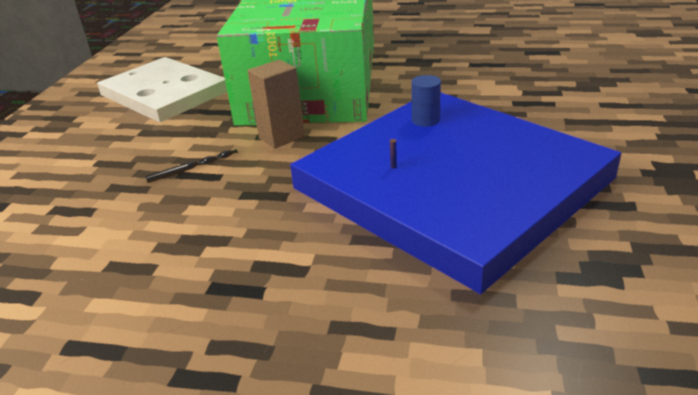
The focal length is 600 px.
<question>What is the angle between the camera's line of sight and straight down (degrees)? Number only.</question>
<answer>56</answer>
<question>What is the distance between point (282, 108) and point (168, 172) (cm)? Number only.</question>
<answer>10</answer>
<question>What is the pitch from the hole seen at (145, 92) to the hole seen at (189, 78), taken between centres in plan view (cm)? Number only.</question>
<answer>5</answer>
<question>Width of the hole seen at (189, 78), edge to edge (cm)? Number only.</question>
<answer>2</answer>
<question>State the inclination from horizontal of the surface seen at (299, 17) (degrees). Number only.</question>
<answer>0</answer>
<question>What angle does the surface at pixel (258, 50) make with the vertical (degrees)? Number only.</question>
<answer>0</answer>
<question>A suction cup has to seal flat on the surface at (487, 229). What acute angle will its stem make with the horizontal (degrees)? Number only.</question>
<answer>90</answer>
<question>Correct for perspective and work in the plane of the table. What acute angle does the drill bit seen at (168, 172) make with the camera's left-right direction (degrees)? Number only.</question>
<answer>30</answer>
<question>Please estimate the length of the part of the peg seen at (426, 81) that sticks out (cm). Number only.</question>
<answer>3</answer>
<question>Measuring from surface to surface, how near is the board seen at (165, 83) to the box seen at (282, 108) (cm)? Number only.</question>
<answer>10</answer>
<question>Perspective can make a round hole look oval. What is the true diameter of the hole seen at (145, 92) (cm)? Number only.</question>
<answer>2</answer>
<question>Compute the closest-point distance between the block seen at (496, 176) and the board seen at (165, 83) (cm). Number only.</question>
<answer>18</answer>
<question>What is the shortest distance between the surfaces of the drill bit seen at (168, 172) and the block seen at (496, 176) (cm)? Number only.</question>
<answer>7</answer>
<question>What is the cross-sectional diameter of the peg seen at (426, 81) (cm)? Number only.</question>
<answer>2</answer>
